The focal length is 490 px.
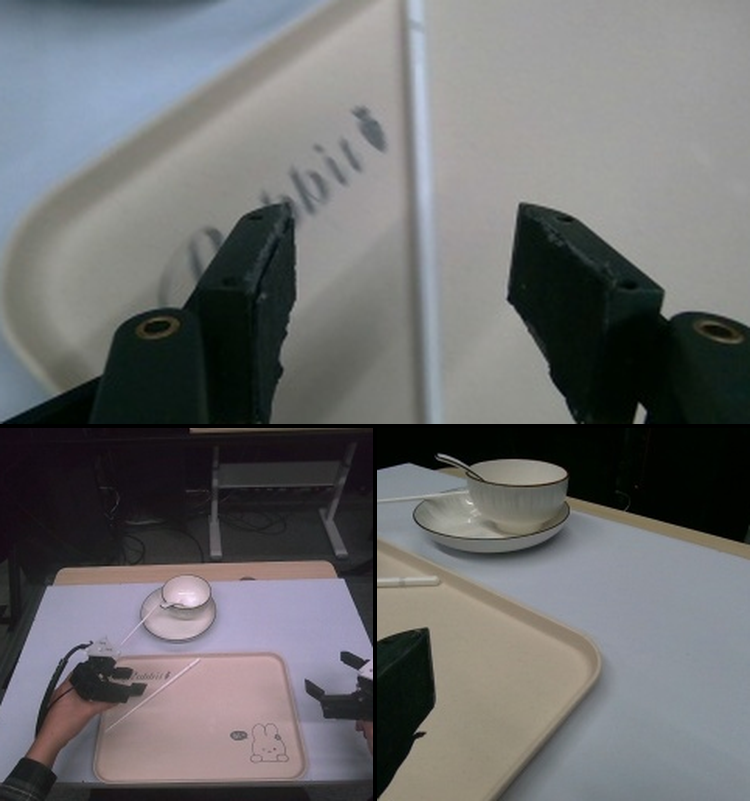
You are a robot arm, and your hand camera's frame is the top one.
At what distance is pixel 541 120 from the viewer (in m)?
0.199

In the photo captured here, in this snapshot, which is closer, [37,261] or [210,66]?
[37,261]

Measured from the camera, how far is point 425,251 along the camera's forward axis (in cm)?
16.6

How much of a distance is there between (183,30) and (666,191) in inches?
7.95

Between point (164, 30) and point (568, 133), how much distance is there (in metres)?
0.167

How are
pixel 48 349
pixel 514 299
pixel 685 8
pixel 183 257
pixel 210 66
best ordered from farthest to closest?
pixel 685 8
pixel 210 66
pixel 183 257
pixel 48 349
pixel 514 299

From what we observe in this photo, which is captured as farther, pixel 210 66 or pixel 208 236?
pixel 210 66

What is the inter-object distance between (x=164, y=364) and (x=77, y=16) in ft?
0.603

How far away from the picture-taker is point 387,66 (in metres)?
0.198

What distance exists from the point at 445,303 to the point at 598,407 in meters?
0.086

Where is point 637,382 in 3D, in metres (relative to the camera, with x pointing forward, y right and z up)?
(0.073, 0.039, -0.025)

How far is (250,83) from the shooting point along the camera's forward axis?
17.8 centimetres

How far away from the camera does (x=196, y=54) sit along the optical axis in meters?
0.189

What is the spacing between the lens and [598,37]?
8.87 inches

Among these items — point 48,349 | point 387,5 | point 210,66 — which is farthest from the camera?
point 387,5

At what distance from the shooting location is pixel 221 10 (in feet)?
0.658

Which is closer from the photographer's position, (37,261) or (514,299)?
(514,299)

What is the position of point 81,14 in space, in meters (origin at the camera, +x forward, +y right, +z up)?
(0.188, -0.116, 0.078)

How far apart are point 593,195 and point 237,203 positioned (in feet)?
0.432

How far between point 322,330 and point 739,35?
0.249 meters

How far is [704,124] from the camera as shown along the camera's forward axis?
21.2 cm

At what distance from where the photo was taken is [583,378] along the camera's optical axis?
0.076 meters

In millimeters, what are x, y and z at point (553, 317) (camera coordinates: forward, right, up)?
(85, 31, -18)
